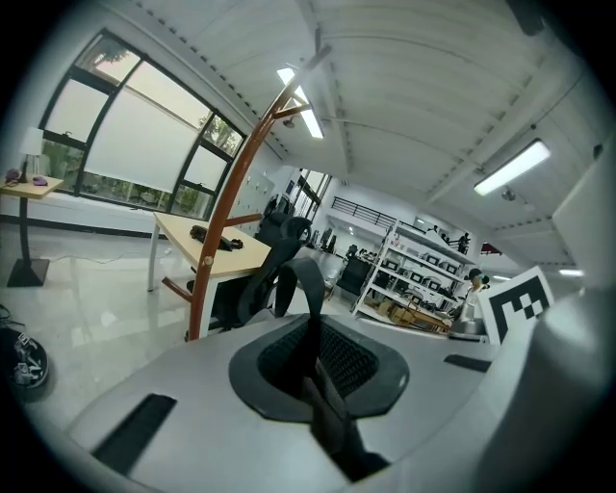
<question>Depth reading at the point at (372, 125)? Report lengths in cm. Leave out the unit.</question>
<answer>159</answer>
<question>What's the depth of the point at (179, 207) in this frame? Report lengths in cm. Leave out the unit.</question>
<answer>221</answer>
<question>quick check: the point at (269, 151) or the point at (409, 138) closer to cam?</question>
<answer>point at (409, 138)</answer>
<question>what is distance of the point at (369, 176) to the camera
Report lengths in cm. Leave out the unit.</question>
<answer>291</answer>
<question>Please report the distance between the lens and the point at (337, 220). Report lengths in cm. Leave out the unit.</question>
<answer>432</answer>
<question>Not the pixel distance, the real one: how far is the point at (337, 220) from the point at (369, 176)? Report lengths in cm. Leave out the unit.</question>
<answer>169</answer>
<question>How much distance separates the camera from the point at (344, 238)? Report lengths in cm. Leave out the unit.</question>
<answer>434</answer>
